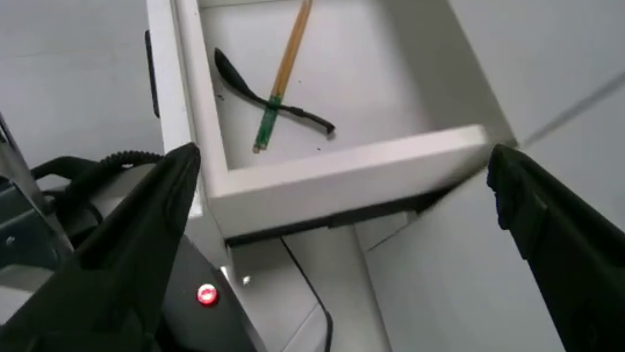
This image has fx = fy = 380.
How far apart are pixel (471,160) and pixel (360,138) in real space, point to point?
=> ~146mm
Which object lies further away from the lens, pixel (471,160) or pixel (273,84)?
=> Pixel (273,84)
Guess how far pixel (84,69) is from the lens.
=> ~865mm
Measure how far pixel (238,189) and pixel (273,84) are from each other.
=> ~229mm
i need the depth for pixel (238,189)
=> ~270mm
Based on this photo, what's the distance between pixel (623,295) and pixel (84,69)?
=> ~1023mm
